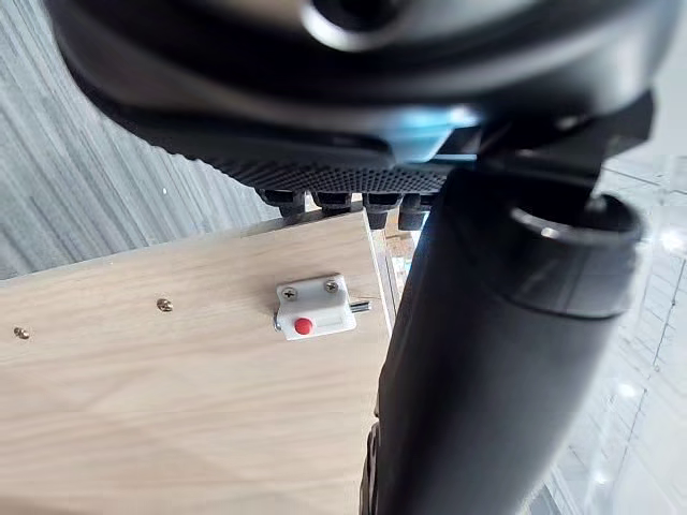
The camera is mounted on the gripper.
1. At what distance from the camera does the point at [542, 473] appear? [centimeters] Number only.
4.6
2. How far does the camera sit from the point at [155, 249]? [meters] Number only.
0.177
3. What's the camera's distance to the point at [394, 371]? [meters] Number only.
0.064
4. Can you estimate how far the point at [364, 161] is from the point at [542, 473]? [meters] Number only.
0.058
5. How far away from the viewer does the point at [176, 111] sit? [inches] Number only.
2.0
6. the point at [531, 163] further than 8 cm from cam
no
